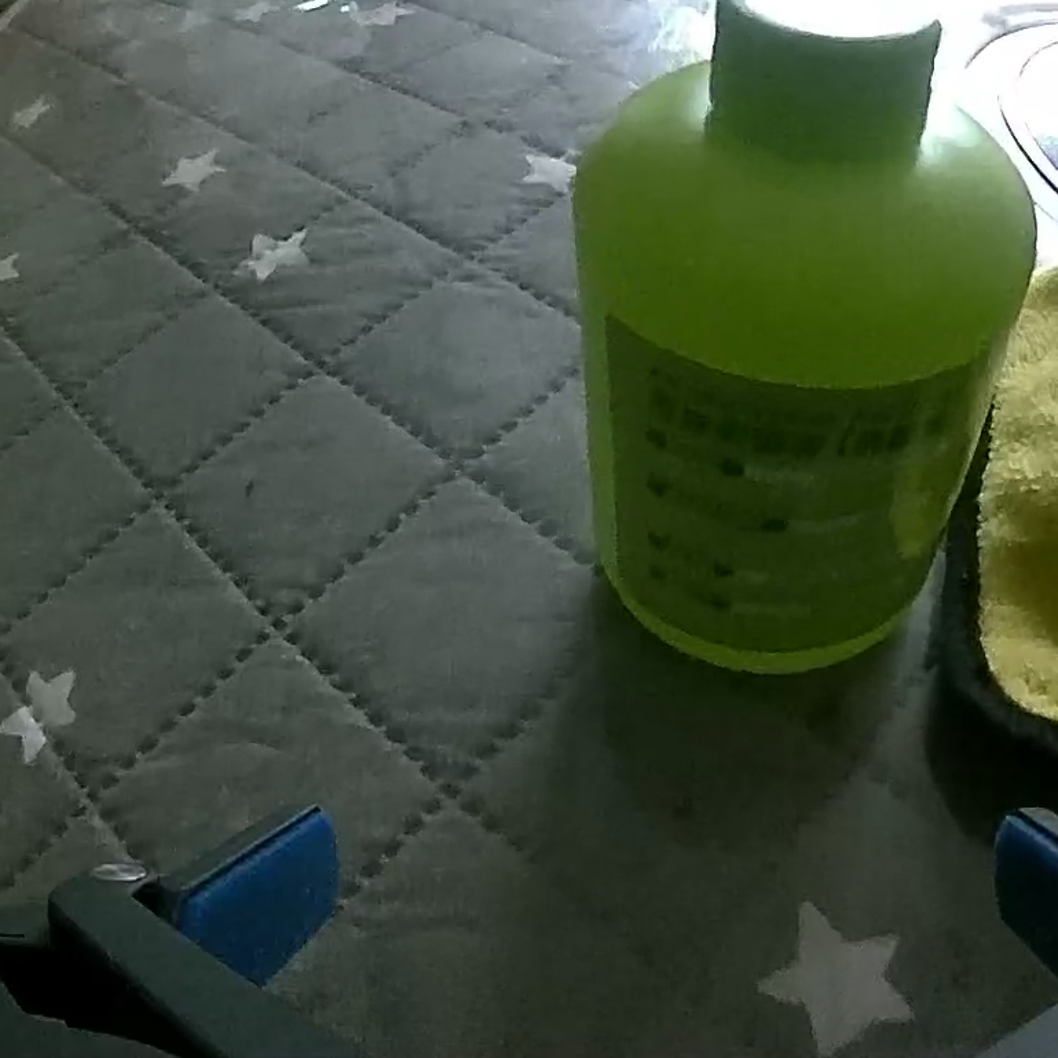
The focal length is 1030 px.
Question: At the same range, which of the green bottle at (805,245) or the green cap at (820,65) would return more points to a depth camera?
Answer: the green bottle

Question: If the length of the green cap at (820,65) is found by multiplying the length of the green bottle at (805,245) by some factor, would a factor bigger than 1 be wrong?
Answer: yes

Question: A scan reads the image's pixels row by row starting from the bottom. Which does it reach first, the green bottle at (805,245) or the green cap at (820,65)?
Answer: the green bottle

